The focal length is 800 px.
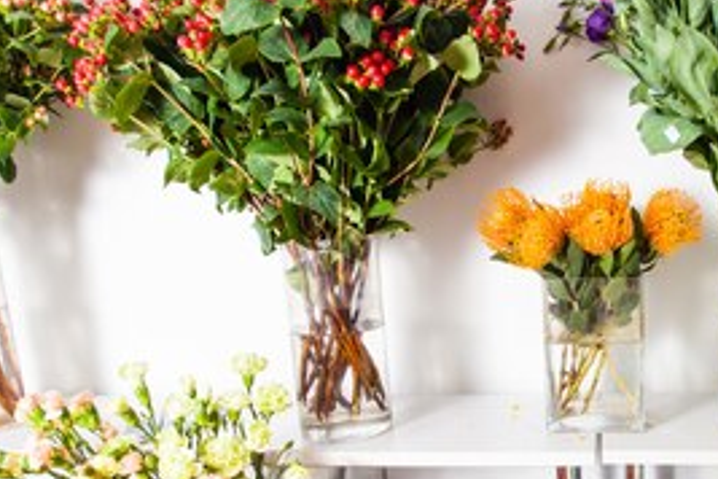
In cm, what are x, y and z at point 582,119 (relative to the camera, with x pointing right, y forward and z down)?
(26, 94, -14)

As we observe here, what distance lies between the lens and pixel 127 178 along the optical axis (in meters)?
1.13

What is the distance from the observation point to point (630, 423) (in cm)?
83

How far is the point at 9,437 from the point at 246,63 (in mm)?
575

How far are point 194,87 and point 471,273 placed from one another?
0.38 meters

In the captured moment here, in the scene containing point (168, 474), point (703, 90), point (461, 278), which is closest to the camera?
point (703, 90)

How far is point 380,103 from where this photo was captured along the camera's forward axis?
82 cm

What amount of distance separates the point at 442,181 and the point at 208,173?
28 cm

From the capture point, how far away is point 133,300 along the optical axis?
1151 mm

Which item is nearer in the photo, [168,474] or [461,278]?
[168,474]

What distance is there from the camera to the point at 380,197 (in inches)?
34.1

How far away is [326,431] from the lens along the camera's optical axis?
915 millimetres

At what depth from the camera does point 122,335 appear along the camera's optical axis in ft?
3.82

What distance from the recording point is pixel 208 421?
882 mm

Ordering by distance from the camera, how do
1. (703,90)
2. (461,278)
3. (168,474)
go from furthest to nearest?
(461,278), (168,474), (703,90)

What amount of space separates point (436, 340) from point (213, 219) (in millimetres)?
323

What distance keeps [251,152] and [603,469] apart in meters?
0.57

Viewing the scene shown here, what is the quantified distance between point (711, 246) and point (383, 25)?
1.49ft

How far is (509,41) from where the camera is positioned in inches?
32.6

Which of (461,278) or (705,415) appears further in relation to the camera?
(461,278)

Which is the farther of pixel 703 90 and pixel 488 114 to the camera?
pixel 488 114

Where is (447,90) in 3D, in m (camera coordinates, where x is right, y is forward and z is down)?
(0.09, 0.84, -0.15)

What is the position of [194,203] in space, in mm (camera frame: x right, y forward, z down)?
(-199, 1105, -40)
